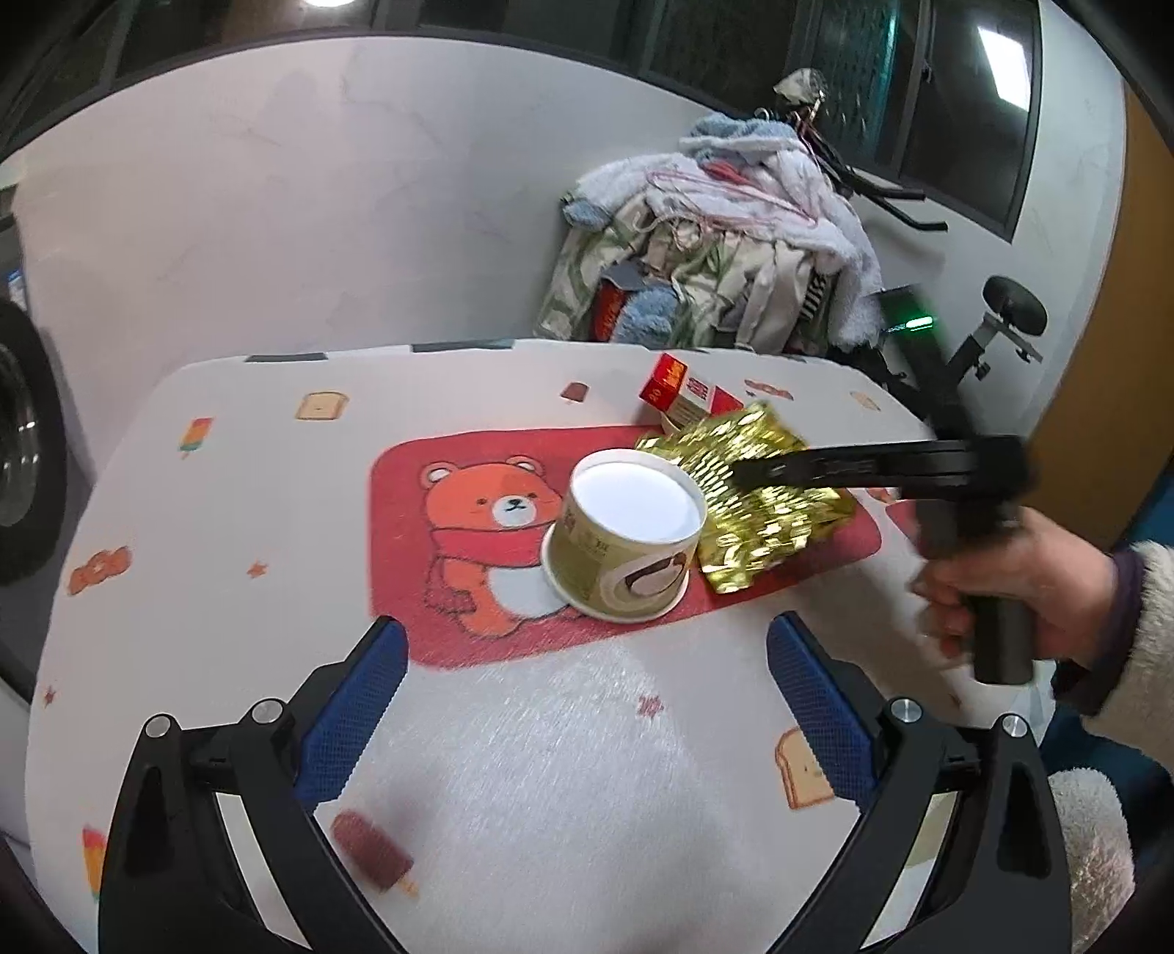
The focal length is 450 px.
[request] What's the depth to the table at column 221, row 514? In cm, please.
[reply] 22 cm, roughly.
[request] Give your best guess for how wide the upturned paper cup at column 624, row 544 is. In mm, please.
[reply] Maybe 71 mm.
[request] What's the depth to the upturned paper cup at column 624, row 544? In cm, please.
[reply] Estimated at 20 cm.
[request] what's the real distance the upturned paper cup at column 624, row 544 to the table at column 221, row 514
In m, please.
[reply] About 0.25 m.
